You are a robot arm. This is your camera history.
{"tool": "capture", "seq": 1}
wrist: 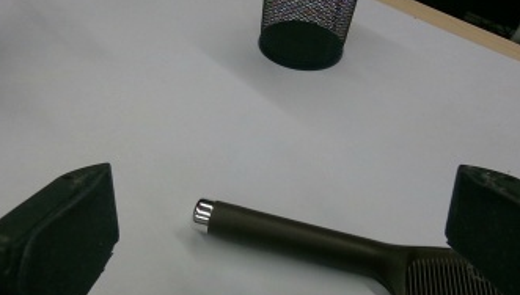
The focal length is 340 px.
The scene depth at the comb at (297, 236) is 17.5 centimeters.
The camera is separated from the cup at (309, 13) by 27.3 centimeters.
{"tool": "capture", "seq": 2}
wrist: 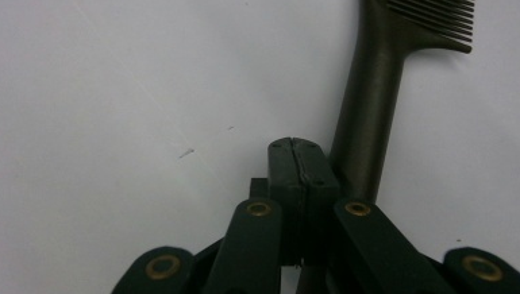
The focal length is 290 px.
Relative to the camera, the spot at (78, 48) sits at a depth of 11.6 centimeters.
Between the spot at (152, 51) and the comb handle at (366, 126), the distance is 8.7 centimeters.
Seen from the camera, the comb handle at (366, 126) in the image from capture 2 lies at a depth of 10.1 centimeters.
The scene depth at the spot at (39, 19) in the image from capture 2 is 11.7 centimeters.
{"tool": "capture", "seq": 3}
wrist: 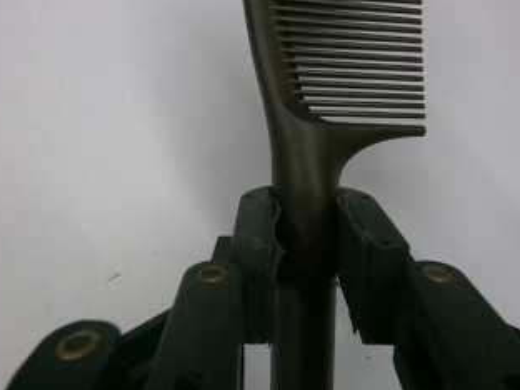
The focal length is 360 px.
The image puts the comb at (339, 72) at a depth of 9.0 centimeters.
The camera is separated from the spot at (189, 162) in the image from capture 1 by 22.8 centimeters.
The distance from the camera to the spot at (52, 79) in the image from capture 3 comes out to 16.7 centimeters.
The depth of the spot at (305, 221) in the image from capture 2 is 7.5 centimeters.
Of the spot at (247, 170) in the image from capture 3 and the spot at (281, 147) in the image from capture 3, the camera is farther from the spot at (247, 170) in the image from capture 3.
